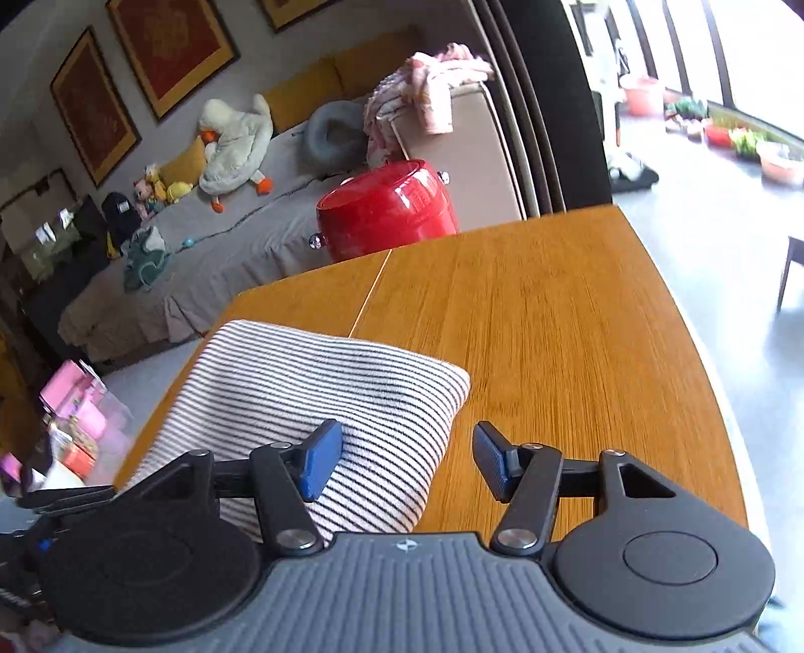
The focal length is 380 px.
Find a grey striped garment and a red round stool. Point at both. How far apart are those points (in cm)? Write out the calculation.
Grey striped garment: at (264, 384), depth ≈ 16.9 cm
Red round stool: at (397, 205), depth ≈ 61.5 cm
Offset across the image ≈ 25.9 cm
Depth offset = 61.5 − 16.9 = 44.6 cm
Total distance = √(offset across the image² + depth offset²) = √(25.9² + 44.6²) = 51.6 cm
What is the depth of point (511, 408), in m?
0.215
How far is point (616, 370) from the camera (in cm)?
20.3
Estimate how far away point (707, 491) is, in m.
0.125
